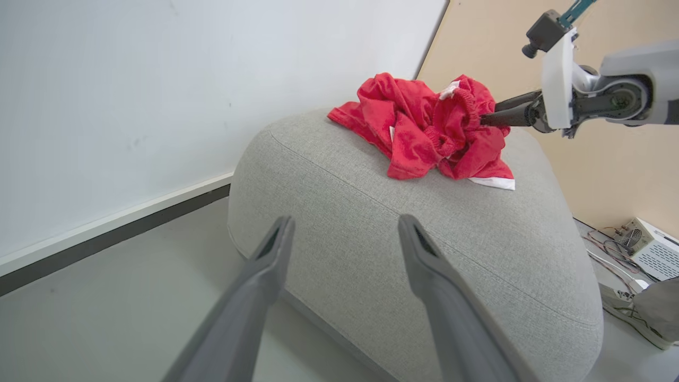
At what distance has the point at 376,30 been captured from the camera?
0.914 metres

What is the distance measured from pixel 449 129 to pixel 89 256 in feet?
2.196

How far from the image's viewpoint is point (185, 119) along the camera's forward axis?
0.503 m

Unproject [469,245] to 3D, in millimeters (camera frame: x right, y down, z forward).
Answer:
(150, 50, 301)

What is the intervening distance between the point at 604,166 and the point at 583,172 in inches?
3.45

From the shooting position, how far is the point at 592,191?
1.242m

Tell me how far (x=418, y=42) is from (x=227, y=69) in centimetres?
115.5

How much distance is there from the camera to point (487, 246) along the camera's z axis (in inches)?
11.88

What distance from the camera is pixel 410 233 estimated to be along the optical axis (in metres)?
0.095

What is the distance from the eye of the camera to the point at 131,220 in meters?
0.503

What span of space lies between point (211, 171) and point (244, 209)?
0.978 ft

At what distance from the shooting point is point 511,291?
0.280m

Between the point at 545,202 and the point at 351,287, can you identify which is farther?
the point at 545,202

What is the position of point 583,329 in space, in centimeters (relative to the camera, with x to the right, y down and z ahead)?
(26.9, 14.0, 27.2)

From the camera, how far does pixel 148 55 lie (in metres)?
0.390

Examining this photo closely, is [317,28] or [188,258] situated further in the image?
[317,28]

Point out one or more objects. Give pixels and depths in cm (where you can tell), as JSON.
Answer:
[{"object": "seat", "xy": [393, 240]}, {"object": "clothing", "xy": [424, 127], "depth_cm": 35.7}]

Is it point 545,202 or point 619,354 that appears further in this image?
point 619,354
